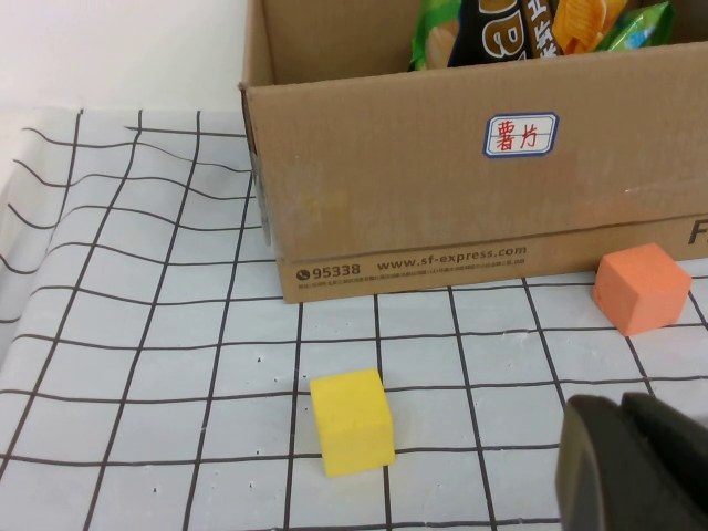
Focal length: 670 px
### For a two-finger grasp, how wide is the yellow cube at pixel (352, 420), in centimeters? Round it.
4

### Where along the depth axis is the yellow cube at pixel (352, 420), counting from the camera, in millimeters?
322

